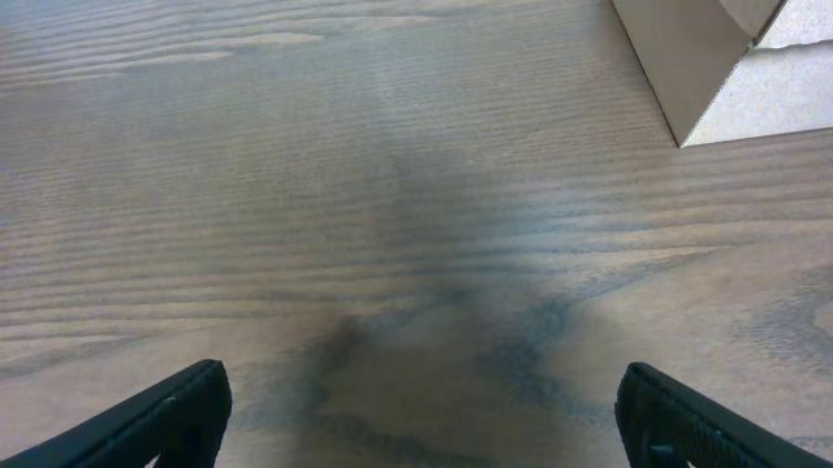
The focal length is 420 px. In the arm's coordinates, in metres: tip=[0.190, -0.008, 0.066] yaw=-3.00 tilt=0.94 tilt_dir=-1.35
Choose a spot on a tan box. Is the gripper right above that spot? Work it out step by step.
Tan box: at (736, 53)
Where the gripper would land: (437, 414)
Error right in the picture ~ 0.117 m
Error up in the picture ~ 0.119 m
Picture right, in the arm's axes = (cos(yaw), sin(yaw)) = (cos(-3.00), sin(-3.00)) = (-0.990, -0.141)
Picture up, in the arm's axes = (-sin(yaw), cos(yaw)) = (0.141, -0.990)
Move = error right * picture right + error up * picture up = 0.117 * (-0.990, -0.141) + 0.119 * (0.141, -0.990) = (-0.099, -0.134) m
Target = tip + move = (0.190, -0.008) + (-0.099, -0.134) = (0.091, -0.142) m
Distance to move = sqrt((-0.099)**2 + (-0.134)**2) = 0.167 m
Lined up (within 0.02 m)? 0.167 >= 0.02, so no
